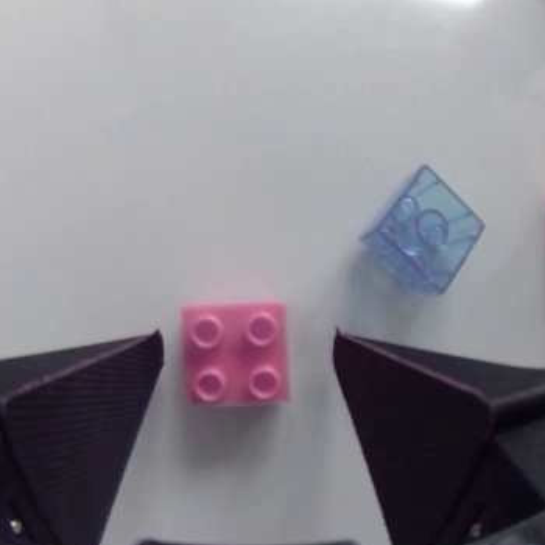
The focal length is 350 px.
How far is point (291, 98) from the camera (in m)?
0.133
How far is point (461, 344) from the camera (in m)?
0.119
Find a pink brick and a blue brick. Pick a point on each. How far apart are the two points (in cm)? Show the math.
Pink brick: pixel (232, 332), depth ≈ 10.2 cm
Blue brick: pixel (422, 237), depth ≈ 10.4 cm
Gap across the image ≈ 6.7 cm
Depth gap = 10.4 − 10.2 = 0.2 cm
Straight-line distance = √(gap across the image² + depth gap²) = √(6.7² + 0.2²) = 6.7 cm
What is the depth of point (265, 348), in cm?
10.1
